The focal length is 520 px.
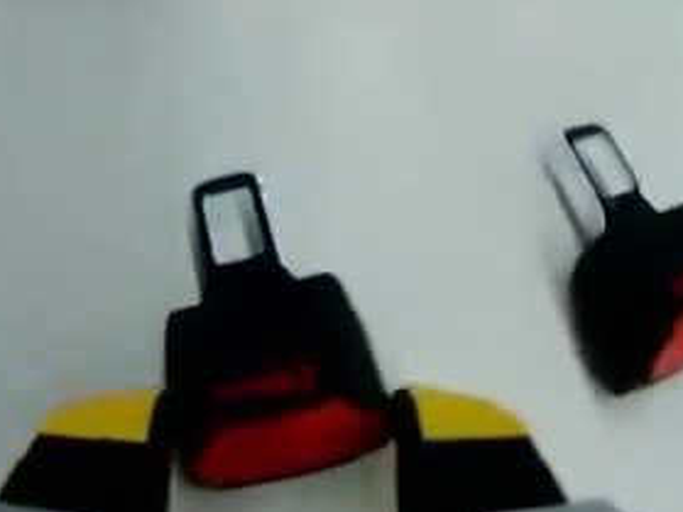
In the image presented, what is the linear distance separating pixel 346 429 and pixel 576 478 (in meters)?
0.071

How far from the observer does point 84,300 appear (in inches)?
5.73

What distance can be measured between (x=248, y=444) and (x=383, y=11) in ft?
0.595

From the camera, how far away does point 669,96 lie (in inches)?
7.42

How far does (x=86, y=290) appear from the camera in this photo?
0.147 m

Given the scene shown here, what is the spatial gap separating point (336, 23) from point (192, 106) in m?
0.073

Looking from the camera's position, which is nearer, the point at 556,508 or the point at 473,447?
the point at 556,508

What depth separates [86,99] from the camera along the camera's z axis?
18.3 cm

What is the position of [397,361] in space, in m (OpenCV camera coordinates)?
(0.016, 0.029, 0.141)

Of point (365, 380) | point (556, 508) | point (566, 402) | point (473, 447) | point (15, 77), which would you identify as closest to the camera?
point (556, 508)

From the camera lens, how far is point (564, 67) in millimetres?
194

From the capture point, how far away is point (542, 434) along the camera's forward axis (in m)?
0.132

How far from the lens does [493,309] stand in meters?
0.148

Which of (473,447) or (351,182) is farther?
(351,182)

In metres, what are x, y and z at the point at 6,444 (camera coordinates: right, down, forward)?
(-0.095, 0.061, 0.123)

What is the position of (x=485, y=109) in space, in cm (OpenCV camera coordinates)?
(5.5, -5.2, 18.2)

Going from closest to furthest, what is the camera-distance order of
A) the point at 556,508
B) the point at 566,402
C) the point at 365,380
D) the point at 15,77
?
the point at 556,508 → the point at 365,380 → the point at 566,402 → the point at 15,77

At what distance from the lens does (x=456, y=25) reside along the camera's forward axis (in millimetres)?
203

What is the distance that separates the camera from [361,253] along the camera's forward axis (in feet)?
0.510

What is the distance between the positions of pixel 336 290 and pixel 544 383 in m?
0.066

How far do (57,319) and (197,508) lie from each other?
0.071m

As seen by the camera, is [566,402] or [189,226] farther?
[189,226]

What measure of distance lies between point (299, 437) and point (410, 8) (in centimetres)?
18.1
